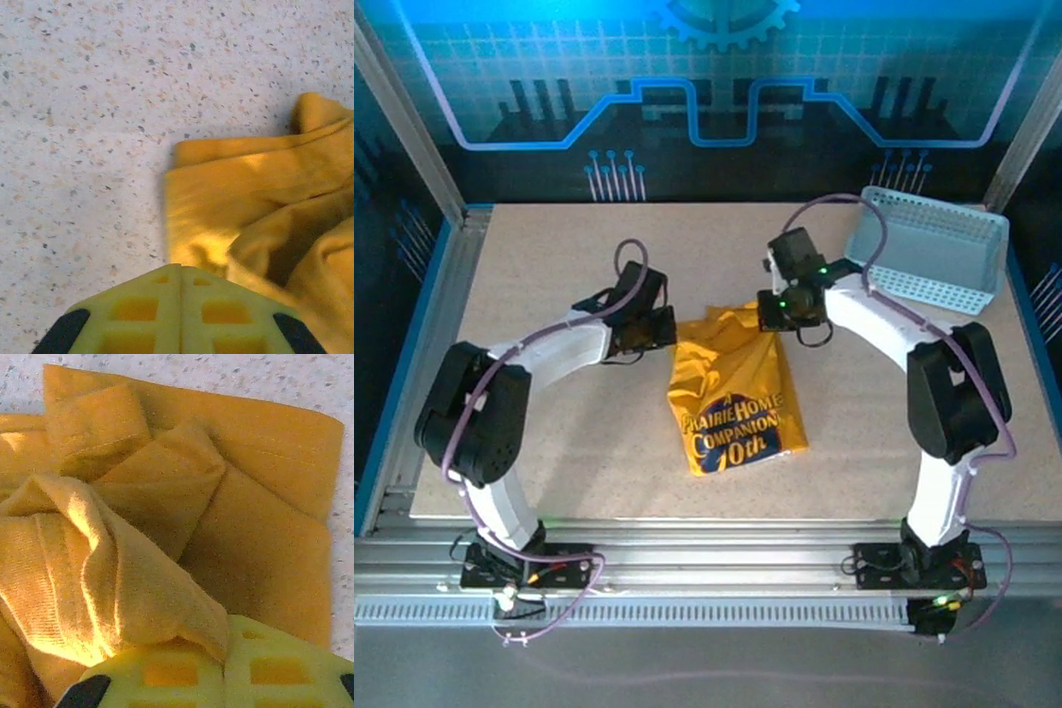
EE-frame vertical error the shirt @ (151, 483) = Up 0.9 cm
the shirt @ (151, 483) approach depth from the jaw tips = 7.3 cm
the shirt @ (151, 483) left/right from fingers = Left 3.0 cm
